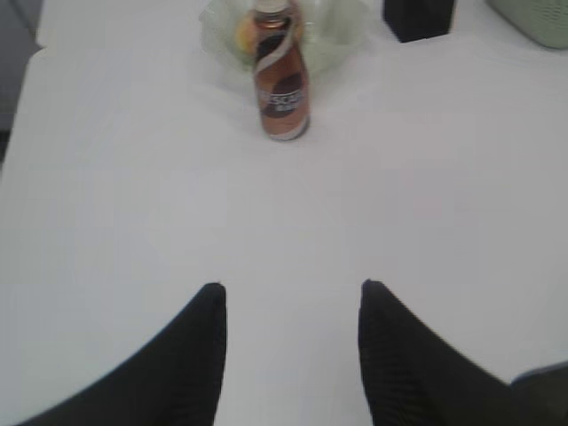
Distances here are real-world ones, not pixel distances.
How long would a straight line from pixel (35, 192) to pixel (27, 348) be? The distance is about 17.8 cm.
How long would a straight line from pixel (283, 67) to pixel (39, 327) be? The distance is about 31.9 cm.
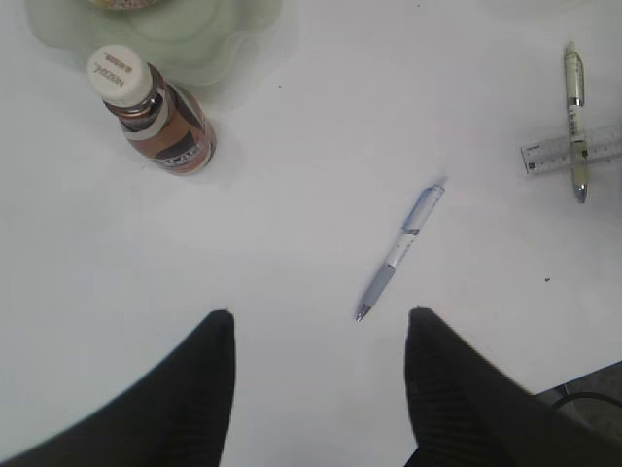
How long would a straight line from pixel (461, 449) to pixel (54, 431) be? The distance is about 42.3 cm.
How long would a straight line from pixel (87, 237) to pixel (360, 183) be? The distance is about 24.3 cm.
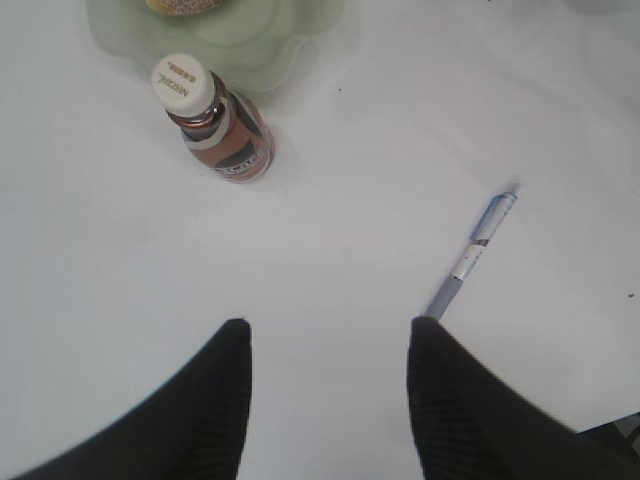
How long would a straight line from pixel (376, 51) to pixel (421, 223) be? The distance is about 15.6 cm.
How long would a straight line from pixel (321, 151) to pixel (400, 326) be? The distance is about 16.3 cm.
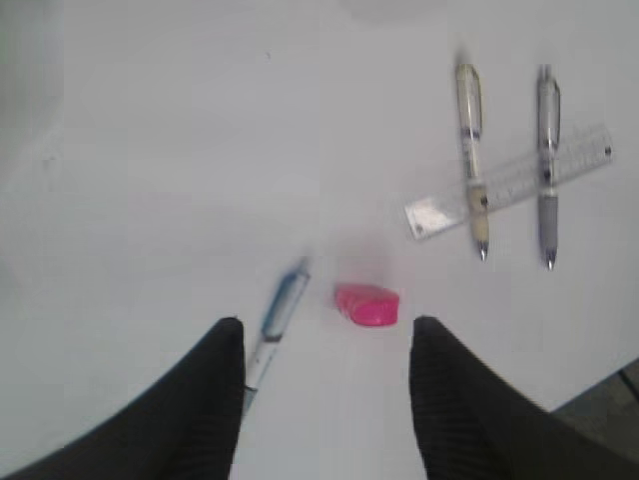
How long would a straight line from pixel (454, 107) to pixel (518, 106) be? The distance is about 4.7 cm.
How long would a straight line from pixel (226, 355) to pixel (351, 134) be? The distance is about 24.3 cm.
